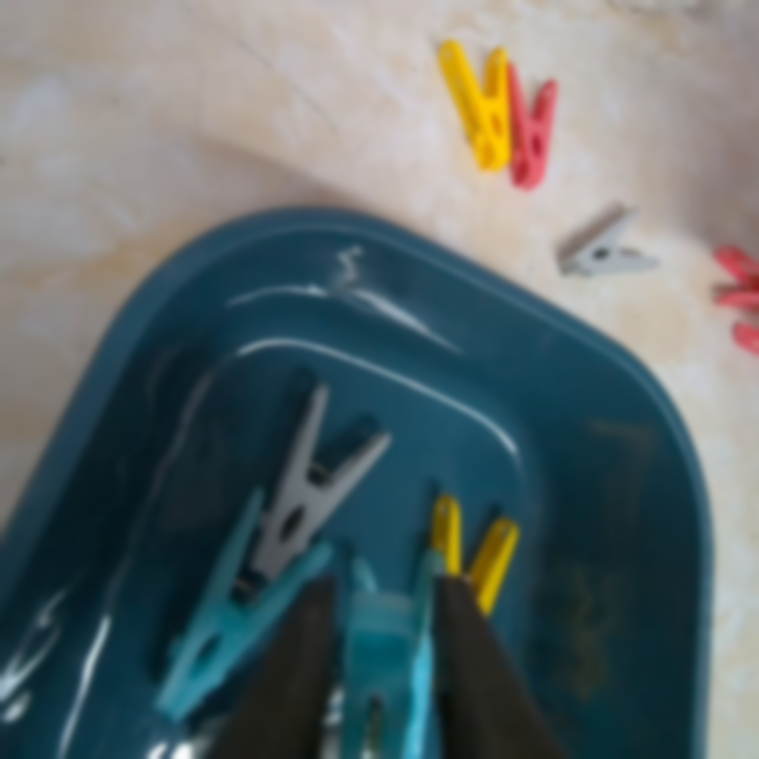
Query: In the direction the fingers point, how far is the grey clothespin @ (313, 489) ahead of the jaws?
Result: 4.7 cm.
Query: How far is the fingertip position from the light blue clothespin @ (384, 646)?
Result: 1.4 cm.
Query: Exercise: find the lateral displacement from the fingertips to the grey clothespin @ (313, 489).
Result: 2.1 cm to the left.
